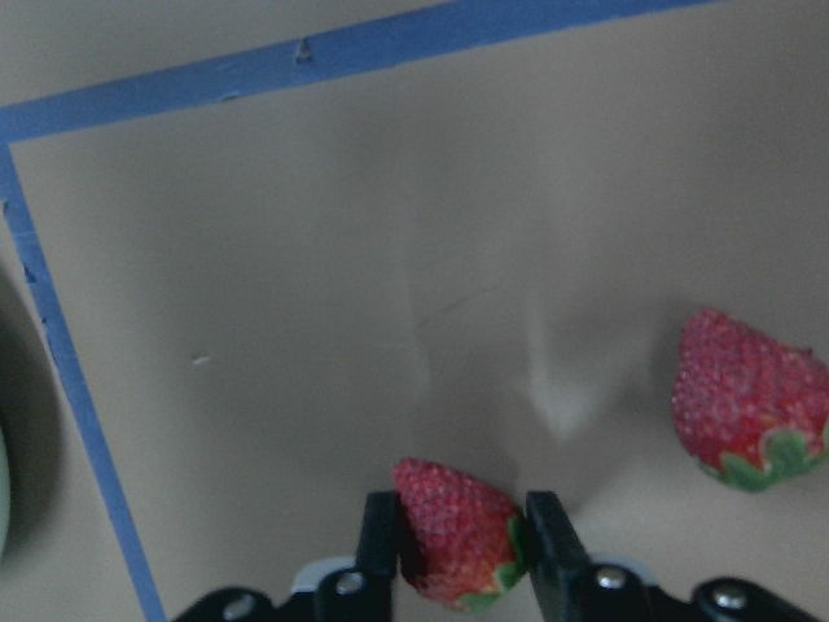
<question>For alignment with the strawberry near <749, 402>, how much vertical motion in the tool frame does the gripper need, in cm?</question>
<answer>4.7 up</answer>
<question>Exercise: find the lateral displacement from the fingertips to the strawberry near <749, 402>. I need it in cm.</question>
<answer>4.9 right</answer>
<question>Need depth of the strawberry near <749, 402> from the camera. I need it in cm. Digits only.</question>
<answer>11.0</answer>
